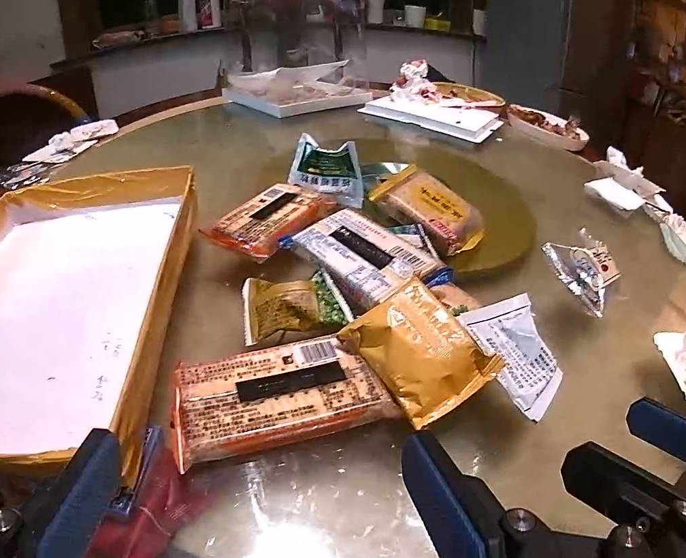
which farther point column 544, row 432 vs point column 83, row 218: point column 83, row 218
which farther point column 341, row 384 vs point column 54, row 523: point column 341, row 384
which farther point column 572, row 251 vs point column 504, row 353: point column 572, row 251
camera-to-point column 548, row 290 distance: 39 cm
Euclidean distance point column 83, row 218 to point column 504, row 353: 40 cm
